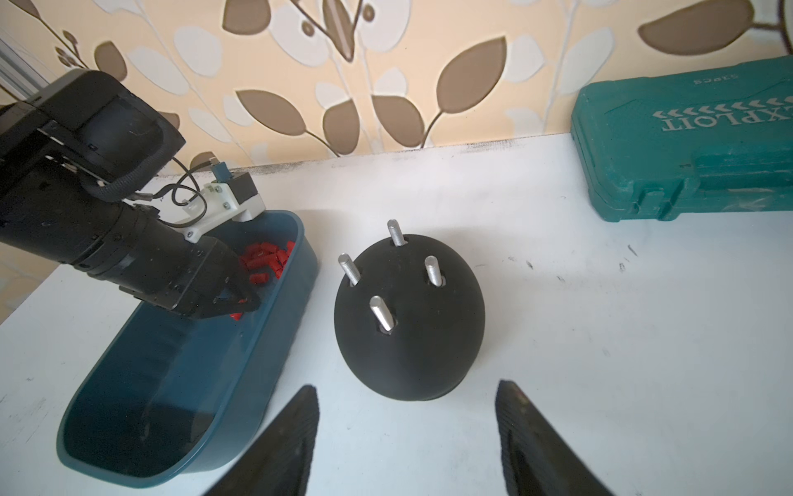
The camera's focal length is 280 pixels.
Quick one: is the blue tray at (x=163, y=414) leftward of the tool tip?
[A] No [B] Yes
[B]
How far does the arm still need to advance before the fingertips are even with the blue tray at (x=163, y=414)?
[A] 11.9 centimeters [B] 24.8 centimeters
[A]
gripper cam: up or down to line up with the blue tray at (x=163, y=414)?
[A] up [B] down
[B]
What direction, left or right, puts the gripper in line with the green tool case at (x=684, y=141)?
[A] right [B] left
[A]
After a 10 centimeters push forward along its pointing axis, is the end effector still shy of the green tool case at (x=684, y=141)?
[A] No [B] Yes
[B]
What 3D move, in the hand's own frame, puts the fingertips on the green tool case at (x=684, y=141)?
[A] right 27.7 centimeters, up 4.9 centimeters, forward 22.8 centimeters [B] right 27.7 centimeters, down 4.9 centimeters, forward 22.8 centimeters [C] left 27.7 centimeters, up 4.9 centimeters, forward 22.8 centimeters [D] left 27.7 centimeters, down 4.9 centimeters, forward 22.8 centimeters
[A]
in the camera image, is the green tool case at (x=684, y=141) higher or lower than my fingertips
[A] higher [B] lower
[A]
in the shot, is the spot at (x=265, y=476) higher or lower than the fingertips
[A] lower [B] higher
[A]
